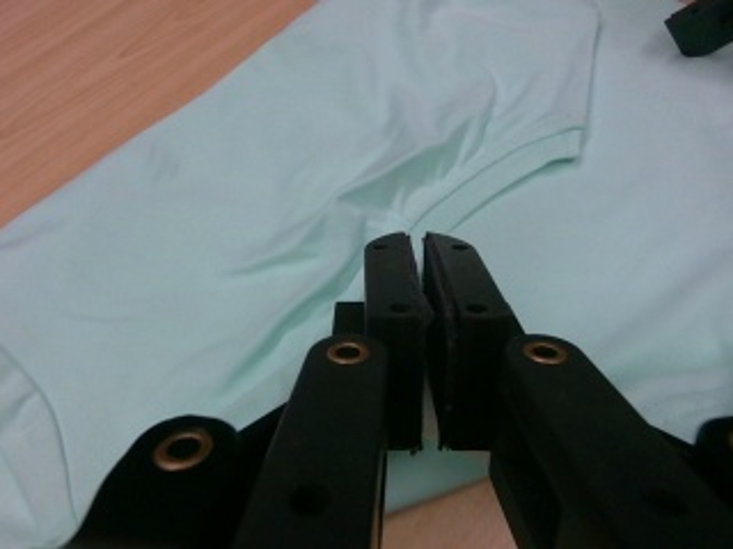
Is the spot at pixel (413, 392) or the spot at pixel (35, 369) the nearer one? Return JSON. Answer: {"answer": "spot at pixel (413, 392)"}
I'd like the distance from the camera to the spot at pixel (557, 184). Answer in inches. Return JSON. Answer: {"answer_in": 7.8}
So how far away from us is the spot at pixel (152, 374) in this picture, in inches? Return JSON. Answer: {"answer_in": 6.7}
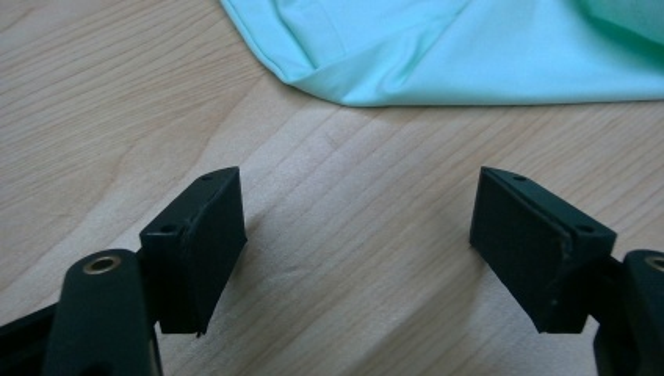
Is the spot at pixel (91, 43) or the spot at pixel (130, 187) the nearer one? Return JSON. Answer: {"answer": "spot at pixel (130, 187)"}
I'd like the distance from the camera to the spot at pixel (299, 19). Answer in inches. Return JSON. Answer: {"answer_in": 5.6}
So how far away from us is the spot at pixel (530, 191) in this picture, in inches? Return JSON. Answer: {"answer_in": 3.0}
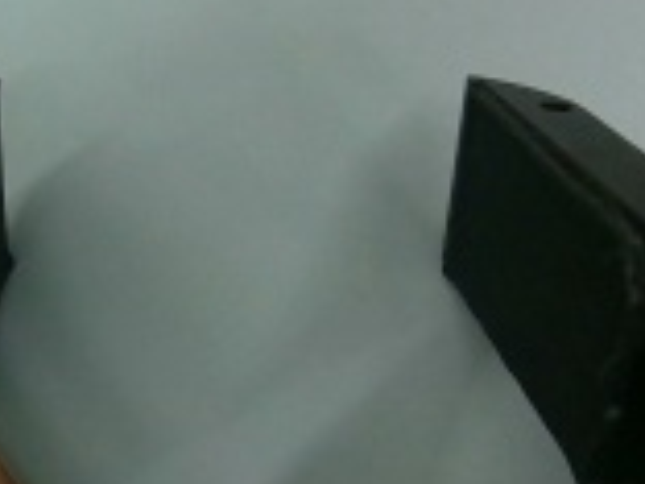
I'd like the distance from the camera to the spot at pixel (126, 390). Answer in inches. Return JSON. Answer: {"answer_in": 3.6}
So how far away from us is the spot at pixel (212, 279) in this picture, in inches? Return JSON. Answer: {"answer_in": 3.8}
